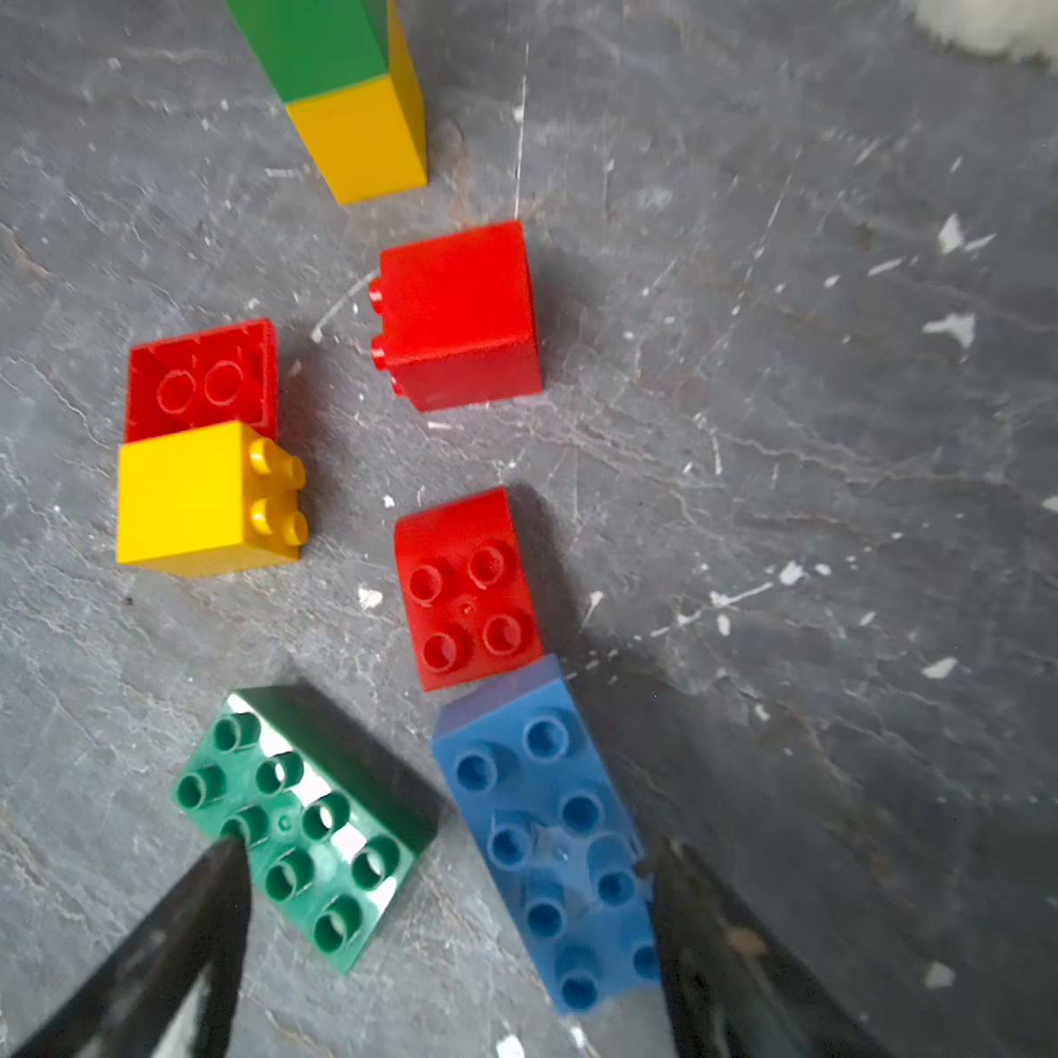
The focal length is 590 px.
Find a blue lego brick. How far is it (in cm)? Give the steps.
Location: (532, 791)
Edge pixels: (490, 870), (624, 808)
Size in pixels = sqrt((624 - 490)^2 + (870 - 808)^2) = 148 px
Physical size ≈ 3.1 cm
Depth = focal length * physical size / size in pixels = 590 * 3.1 / 148 = 12.4 cm
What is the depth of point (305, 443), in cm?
18.9
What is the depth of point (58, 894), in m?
0.180
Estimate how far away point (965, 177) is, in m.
0.156
